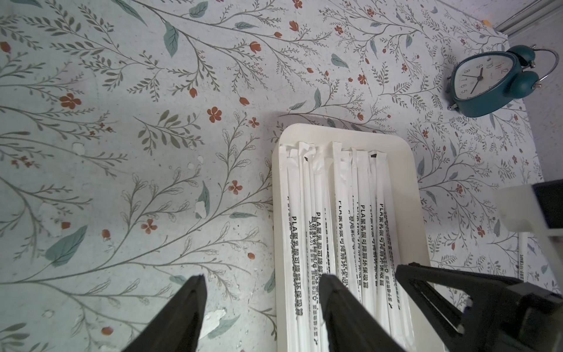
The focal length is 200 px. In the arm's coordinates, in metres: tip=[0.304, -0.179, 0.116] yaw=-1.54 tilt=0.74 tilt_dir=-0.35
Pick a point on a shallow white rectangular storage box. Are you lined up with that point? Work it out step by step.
Shallow white rectangular storage box: at (317, 135)
Where the gripper would land if lowered straight down: (235, 251)
Error right in the image ≈ 0.082 m
Error up in the image ≈ 0.114 m
Image right, in the arm's axes = (cos(yaw), sin(yaw)) = (cos(-1.54), sin(-1.54)) = (0.031, -1.000)
Image up, in the arm's axes = (-sin(yaw), cos(yaw)) = (1.000, 0.031)
Move = error right * image right + error up * image up = 0.082 * (0.031, -1.000) + 0.114 * (1.000, 0.031) = (0.117, -0.078) m
New position = tip + move = (0.304, -0.179) + (0.117, -0.078) = (0.421, -0.257) m
Distance to move = sqrt(0.117^2 + (-0.078)^2) = 0.141 m
Lined up (within 0.02 m)? 0.141 >= 0.02, so no
